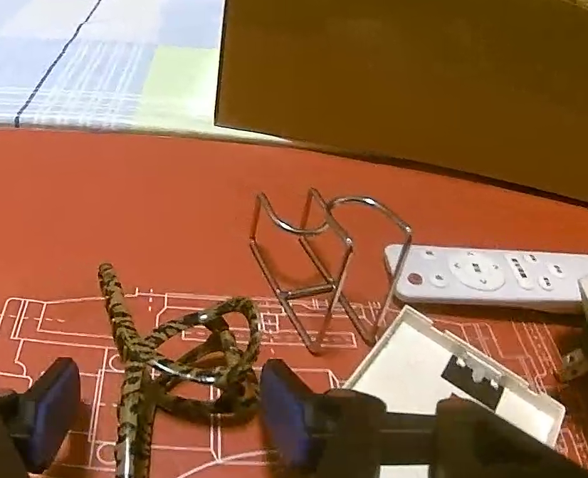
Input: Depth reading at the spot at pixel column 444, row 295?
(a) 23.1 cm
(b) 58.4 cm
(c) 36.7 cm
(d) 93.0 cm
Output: a
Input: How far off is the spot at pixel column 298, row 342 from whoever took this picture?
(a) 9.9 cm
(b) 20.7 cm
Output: b
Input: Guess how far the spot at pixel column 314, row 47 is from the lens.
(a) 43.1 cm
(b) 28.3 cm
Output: b
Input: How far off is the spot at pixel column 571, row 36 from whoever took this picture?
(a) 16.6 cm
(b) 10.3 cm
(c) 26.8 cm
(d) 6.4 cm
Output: c
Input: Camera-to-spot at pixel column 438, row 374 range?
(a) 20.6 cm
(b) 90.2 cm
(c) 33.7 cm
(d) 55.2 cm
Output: a
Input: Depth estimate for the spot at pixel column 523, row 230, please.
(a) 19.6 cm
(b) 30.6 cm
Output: b
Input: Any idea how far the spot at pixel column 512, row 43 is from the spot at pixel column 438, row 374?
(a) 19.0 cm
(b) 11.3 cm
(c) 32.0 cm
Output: a
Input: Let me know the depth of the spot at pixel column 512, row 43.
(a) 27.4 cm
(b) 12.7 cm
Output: a
